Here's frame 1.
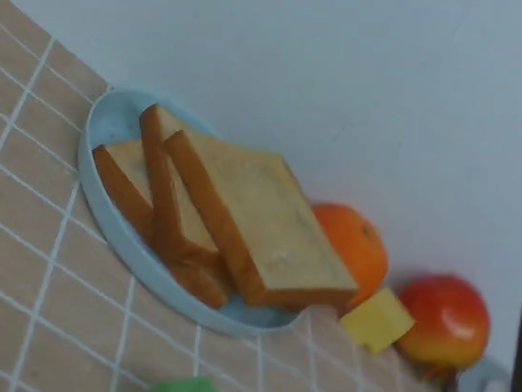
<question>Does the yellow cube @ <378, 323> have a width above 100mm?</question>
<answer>No</answer>
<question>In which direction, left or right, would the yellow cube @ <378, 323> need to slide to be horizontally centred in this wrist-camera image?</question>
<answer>Left</answer>
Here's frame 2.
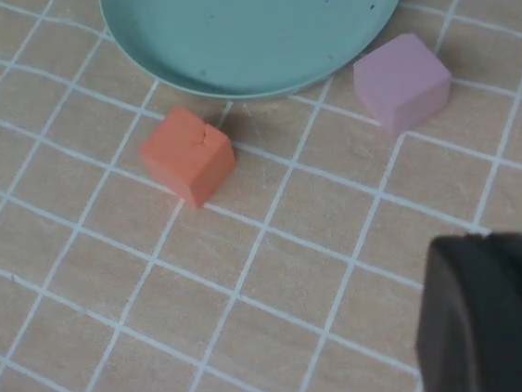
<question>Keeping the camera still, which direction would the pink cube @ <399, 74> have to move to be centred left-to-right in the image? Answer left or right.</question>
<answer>Left</answer>
